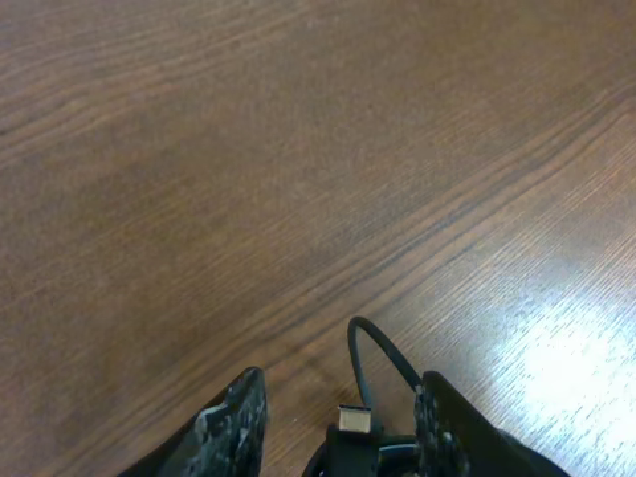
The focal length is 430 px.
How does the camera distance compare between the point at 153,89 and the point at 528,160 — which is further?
the point at 528,160

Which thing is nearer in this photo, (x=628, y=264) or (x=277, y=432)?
(x=277, y=432)

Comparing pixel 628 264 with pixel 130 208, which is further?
pixel 628 264

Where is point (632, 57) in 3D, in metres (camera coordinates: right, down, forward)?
(0.260, -0.150, 0.334)

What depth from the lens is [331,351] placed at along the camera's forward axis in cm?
22.2

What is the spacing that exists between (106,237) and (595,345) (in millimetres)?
287

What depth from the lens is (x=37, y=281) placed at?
20.5 centimetres

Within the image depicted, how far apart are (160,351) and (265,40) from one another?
188mm

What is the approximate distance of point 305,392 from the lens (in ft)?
0.70

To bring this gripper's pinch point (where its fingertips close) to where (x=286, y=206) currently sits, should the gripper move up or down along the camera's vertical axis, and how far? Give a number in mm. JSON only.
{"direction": "up", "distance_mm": 52}

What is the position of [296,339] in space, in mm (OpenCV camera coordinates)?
(-11, 52, 221)

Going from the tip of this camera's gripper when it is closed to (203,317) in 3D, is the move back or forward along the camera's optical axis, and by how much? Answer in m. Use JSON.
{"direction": "forward", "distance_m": 0.120}

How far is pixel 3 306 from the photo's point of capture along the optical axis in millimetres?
200

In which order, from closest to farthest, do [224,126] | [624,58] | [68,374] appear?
1. [68,374]
2. [224,126]
3. [624,58]

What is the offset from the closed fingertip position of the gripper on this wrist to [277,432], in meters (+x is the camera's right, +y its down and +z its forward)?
(-0.025, 0.059, 0.112)

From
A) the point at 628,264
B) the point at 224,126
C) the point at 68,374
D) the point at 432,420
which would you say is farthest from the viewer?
the point at 628,264

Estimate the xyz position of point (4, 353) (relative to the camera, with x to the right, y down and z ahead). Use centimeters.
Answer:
(-13.5, 5.0, 19.5)

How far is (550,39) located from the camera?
0.32m

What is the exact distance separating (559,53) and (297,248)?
0.26 metres

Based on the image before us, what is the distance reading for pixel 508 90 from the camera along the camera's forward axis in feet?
0.97

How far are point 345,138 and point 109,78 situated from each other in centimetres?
13.2

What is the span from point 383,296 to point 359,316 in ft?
0.06

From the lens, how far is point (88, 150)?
0.740 ft

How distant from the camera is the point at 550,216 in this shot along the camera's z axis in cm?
27.3

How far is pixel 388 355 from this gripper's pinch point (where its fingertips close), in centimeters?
13.9

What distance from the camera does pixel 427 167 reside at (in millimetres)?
264

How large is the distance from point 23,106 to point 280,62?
13.6 centimetres
